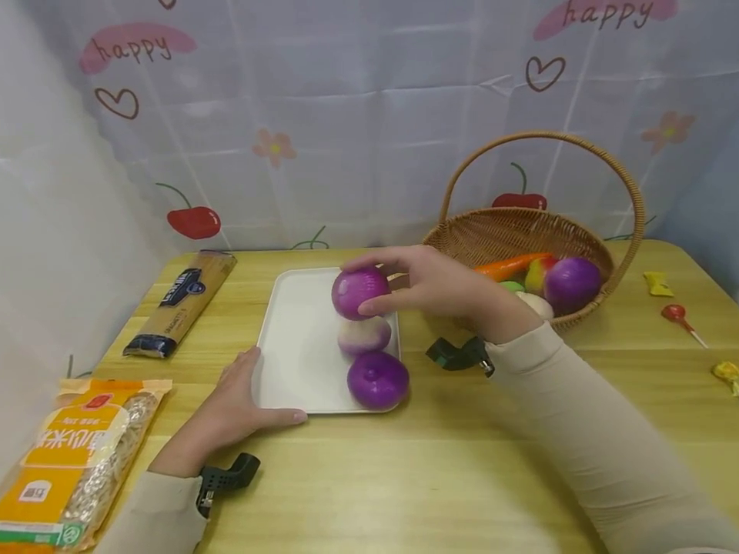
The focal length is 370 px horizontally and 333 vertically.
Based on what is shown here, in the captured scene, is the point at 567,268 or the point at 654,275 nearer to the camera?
the point at 567,268

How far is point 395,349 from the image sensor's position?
21.53 inches

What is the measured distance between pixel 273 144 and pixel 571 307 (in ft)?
1.711

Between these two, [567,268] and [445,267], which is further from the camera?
[567,268]

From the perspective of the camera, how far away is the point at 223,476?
0.393 metres

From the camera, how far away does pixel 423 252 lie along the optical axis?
381 mm

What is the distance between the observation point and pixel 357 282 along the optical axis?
413 mm

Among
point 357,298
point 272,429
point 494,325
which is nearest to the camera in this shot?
point 494,325

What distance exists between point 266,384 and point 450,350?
0.286 m

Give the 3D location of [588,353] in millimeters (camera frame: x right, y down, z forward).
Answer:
(318, 123, 538)

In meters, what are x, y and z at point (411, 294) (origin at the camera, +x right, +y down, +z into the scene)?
(0.043, 0.020, 0.371)

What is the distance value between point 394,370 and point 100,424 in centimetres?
37.6

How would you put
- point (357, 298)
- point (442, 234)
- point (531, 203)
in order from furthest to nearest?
point (531, 203), point (442, 234), point (357, 298)

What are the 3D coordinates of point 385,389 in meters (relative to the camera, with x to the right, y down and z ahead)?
(0.020, 0.155, 0.457)

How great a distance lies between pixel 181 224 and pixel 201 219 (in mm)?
41

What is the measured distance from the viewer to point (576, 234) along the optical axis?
582mm

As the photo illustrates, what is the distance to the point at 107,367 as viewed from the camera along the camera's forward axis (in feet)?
1.856

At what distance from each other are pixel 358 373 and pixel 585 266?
33.9 centimetres

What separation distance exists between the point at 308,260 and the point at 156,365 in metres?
0.336

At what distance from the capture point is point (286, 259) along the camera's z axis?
2.462 ft

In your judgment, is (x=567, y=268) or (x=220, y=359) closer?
(x=567, y=268)

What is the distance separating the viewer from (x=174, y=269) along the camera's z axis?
707 mm

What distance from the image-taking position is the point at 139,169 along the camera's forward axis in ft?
2.049
